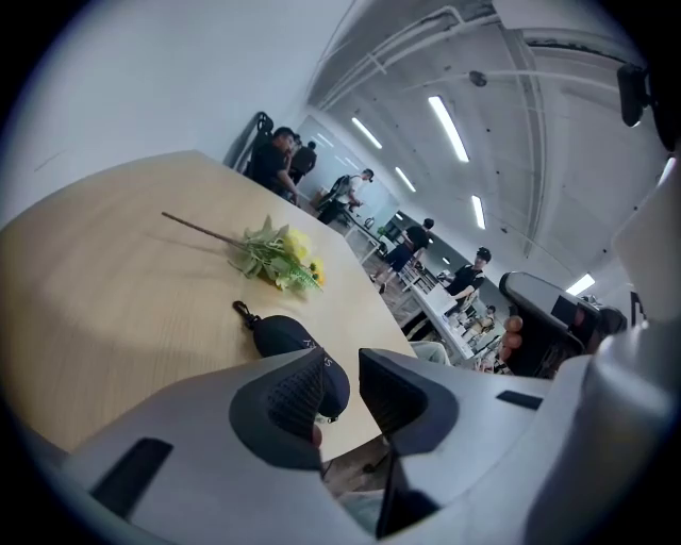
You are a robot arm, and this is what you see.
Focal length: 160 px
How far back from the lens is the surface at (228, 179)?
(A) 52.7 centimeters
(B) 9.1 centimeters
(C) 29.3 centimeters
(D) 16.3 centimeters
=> A
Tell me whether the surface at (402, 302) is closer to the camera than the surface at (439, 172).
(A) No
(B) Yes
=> B
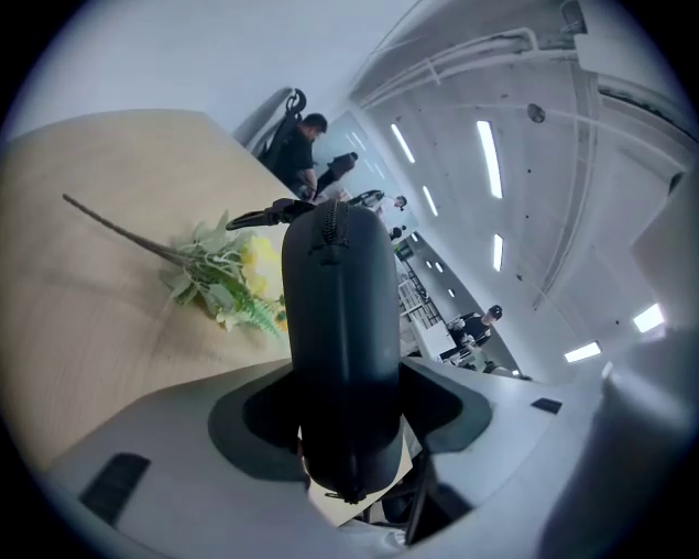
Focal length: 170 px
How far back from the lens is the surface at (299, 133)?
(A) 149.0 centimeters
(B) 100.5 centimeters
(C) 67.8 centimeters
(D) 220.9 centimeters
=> B
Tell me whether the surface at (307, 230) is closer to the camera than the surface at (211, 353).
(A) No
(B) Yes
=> B
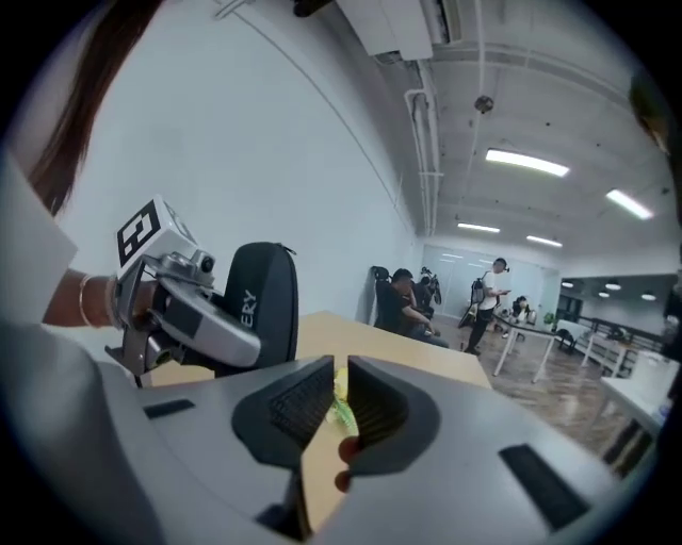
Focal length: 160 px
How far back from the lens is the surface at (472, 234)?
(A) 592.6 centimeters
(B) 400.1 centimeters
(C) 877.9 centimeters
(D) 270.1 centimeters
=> B
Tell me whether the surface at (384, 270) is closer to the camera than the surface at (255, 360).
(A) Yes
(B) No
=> B
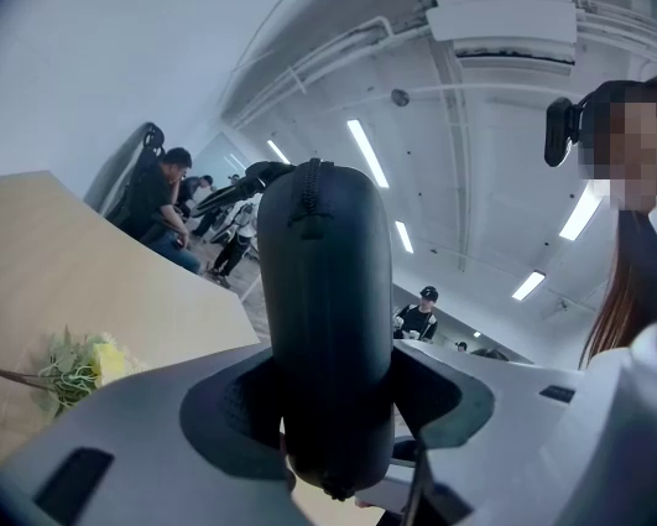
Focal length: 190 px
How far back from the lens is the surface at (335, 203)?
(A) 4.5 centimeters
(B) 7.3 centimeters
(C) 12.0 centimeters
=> B
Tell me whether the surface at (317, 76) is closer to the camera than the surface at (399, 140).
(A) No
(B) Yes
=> B
